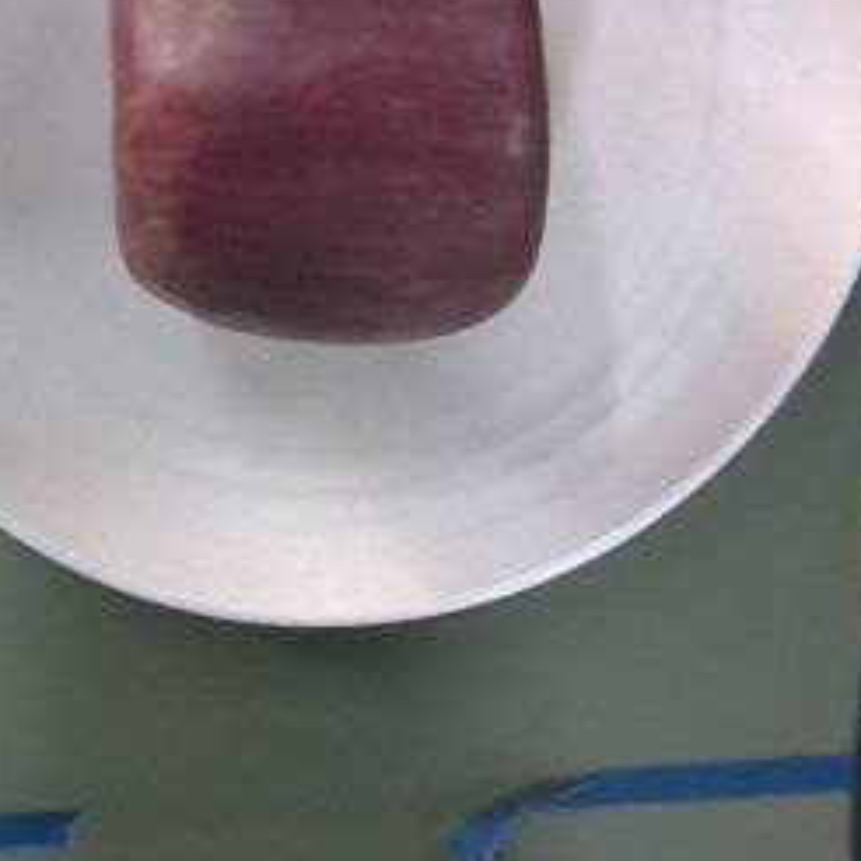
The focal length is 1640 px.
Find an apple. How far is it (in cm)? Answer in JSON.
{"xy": [327, 26], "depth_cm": 22.7}
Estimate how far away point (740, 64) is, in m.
0.30
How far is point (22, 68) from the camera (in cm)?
29.9
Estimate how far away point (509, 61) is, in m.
0.23
